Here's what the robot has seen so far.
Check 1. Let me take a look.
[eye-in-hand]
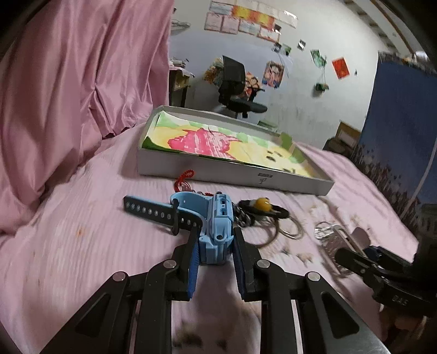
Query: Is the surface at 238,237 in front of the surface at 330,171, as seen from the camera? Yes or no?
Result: Yes
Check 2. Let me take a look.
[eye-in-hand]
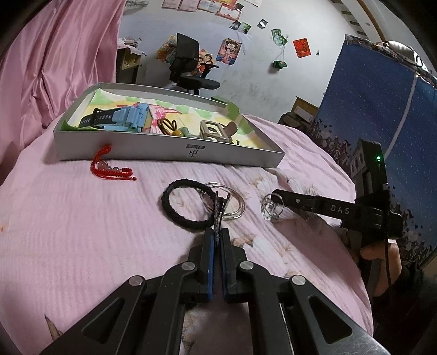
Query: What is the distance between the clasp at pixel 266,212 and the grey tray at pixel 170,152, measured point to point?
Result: 4.9 inches
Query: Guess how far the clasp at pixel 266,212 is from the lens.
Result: 7.0 inches
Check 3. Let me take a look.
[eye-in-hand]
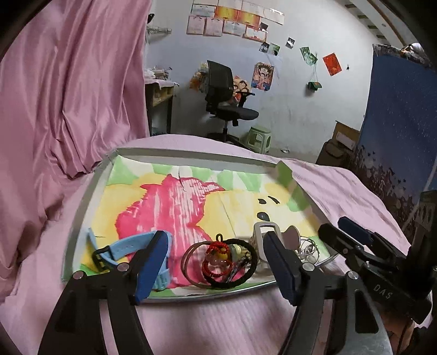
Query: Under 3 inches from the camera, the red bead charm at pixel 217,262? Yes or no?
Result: No
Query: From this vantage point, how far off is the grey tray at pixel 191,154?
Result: 12.3 inches
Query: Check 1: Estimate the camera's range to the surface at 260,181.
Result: 8.7 inches
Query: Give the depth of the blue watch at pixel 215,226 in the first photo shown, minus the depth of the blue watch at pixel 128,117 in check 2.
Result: -1.8 inches
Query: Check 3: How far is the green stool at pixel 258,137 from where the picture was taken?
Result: 74.0 inches
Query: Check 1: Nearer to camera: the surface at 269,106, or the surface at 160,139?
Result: The surface at 160,139
